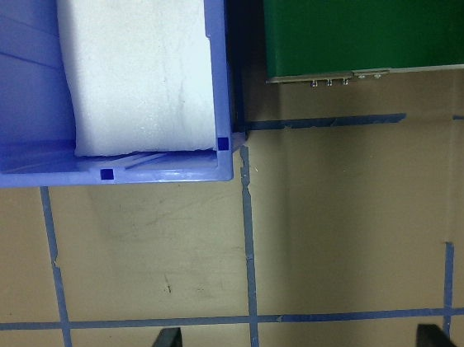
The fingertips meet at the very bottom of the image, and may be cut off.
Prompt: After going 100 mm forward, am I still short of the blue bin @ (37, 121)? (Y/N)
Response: Y.

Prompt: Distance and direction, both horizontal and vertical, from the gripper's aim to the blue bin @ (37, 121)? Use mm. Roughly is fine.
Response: 229 mm to the left and 107 mm up.

